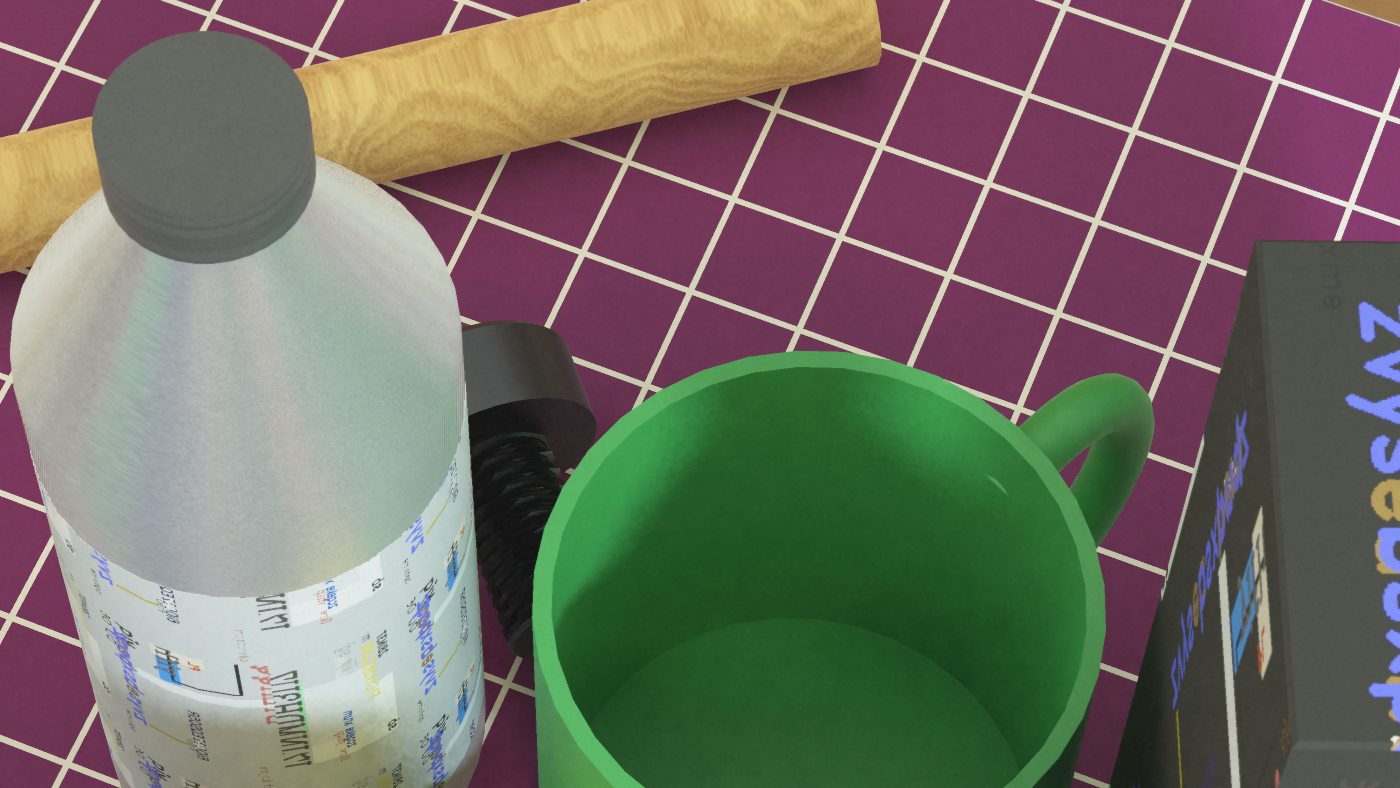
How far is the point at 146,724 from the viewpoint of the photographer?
679 millimetres

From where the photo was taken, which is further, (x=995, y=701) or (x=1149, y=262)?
(x=1149, y=262)

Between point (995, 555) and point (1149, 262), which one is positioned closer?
point (995, 555)

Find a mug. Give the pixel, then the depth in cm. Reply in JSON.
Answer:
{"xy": [830, 582], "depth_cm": 73.6}

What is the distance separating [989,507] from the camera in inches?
26.94

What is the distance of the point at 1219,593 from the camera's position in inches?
23.11

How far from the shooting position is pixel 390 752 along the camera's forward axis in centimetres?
68.9

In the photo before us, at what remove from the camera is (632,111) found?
79.0 centimetres

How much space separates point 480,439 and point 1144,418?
122 mm

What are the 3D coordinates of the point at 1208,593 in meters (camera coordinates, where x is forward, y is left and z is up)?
(0.598, -0.074, -0.029)

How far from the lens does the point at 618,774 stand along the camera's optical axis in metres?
0.63

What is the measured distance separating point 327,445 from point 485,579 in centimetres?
14.2

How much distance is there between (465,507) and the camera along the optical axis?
0.66 metres

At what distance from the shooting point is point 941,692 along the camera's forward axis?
0.74 metres

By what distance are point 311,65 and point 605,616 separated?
13.9 cm

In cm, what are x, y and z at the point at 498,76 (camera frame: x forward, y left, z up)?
(78.0, 3.8, 6.0)

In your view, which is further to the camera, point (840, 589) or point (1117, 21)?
point (1117, 21)

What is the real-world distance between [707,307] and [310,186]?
0.22 metres
